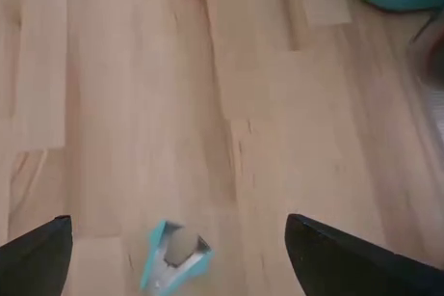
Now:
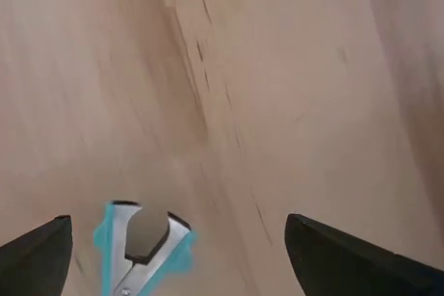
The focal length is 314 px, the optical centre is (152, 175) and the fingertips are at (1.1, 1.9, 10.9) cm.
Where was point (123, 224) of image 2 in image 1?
[167, 236]
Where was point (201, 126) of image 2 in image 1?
[232, 192]
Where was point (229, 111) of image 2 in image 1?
[252, 188]
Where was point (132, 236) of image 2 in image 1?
[171, 247]
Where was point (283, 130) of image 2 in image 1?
[288, 206]
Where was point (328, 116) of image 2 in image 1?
[322, 204]
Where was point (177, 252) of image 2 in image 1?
[198, 261]
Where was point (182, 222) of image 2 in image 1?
[206, 244]
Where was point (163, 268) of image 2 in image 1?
[186, 273]
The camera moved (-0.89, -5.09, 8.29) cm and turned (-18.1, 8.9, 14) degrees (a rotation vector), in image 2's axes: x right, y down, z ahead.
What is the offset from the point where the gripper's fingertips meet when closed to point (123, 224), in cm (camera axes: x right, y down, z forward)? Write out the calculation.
Same point in image 1: (167, 236)
Lens distortion: small
With the camera's turn undone = (167, 236) rotated by (18.1, -8.9, -14) degrees = (120, 137)
Parallax in y = 137 − 224 = -87 px
Pixels from centre = 137 − 175 = -38 px
Depth = (focal length × move down − pixels from centre × move ahead) ÷ parallax = (314 × (-5.09) − (-38) × 8.29) ÷ (-87) = (-1598.26 − (-315.02)) ÷ (-87) = -1283.24 ÷ (-87) = 14.7 cm
Right of the camera = (x − centre x) × depth ÷ focal length = (123 − 152) × 14.7 ÷ 314 = -1.4 cm
Down from the camera = (y − centre y) × depth ÷ focal length = (224 − 175) × 14.7 ÷ 314 = 2.3 cm
From the fingertips = (right, down, depth) − fingertips = (-1.4, 2.3, 14.7) − (1.1, 1.9, 10.9) = (-2.5, 0.4, 3.8) cm
Is that point where the fingertips would close? no
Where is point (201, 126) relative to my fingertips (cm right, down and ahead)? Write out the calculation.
Same point in image 1: (232, 192)
Lens distortion: small
With the camera's turn undone = (232, 192) rotated by (18.1, -8.9, -14) degrees = (173, 78)
Parallax in y = 78 − 126 = -48 px
Pixels from centre = 78 − 175 = -97 px
Depth = (focal length × move down − pixels from centre × move ahead) ÷ parallax = (314 × (-5.09) − (-97) × 8.29) ÷ (-48) = (-1598.26 − (-804.13)) ÷ (-48) = -794.13 ÷ (-48) = 16.5 cm
Right of the camera = (x − centre x) × depth ÷ focal length = (201 − 152) × 16.5 ÷ 314 = 2.6 cm
Down from the camera = (y − centre y) × depth ÷ focal length = (126 − 175) × 16.5 ÷ 314 = -2.6 cm
From the fingertips = (right, down, depth) − fingertips = (2.6, -2.6, 16.5) − (1.1, 1.9, 10.9) = (1.5, -4.5, 5.6) cm
Is that point where the fingertips would close? no
